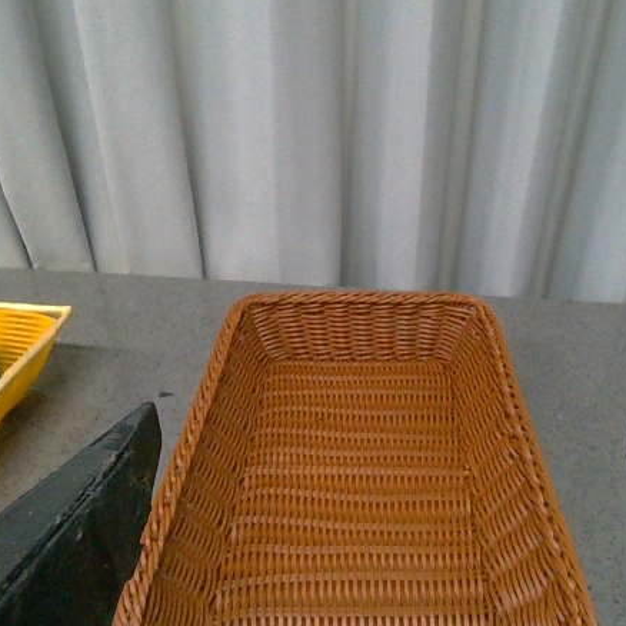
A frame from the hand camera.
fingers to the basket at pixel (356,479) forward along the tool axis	22 centimeters
